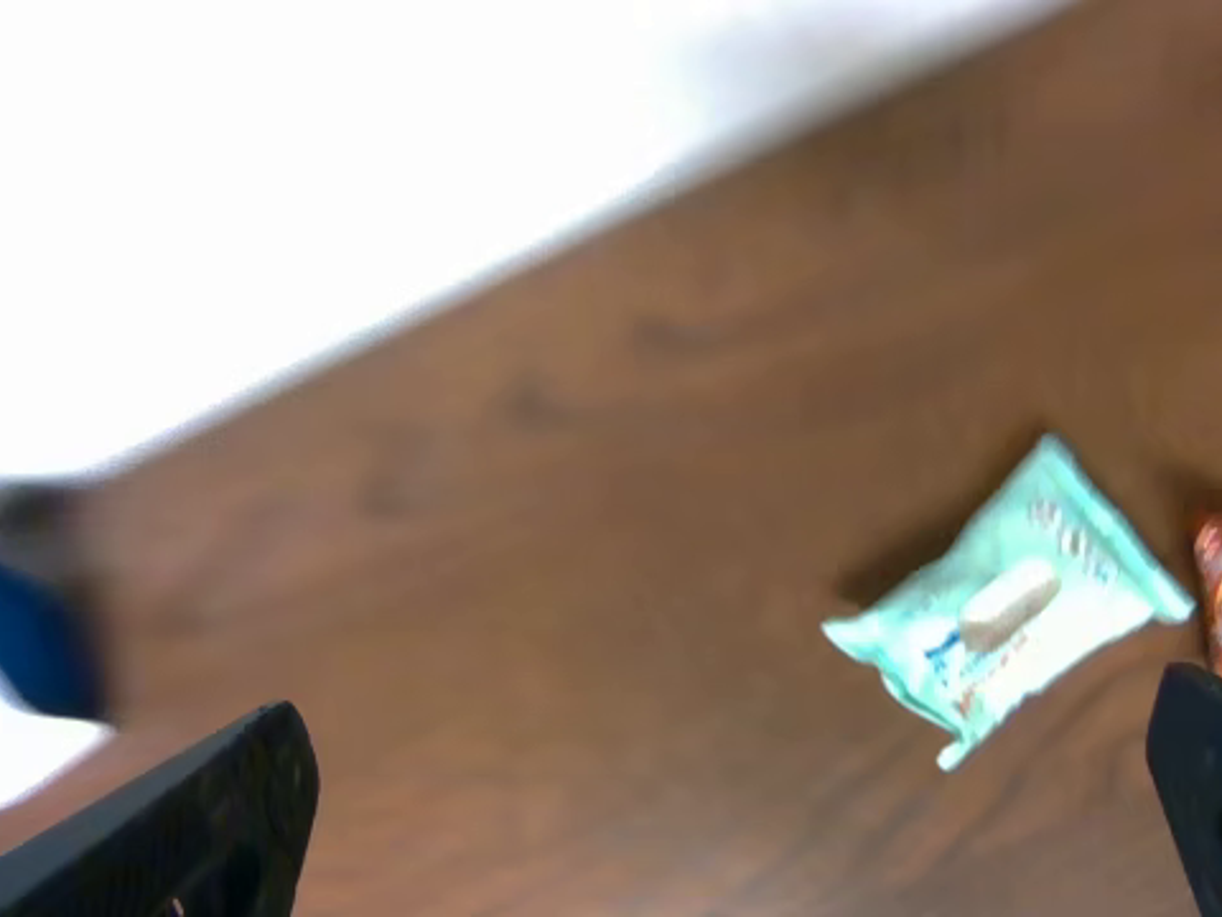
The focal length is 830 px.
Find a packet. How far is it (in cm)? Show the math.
Location: (1047, 582)
Edges: (908, 704), (1123, 521)
Apparent span = √((1123 - 908)² + (704 - 521)²) = 282 px
True span ≈ 11.3 cm
Distance = focal length × true span / apparent span = 830 × 11.3 / 282 = 33.3 cm
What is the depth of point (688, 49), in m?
0.357
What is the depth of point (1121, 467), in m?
0.353
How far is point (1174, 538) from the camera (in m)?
0.343
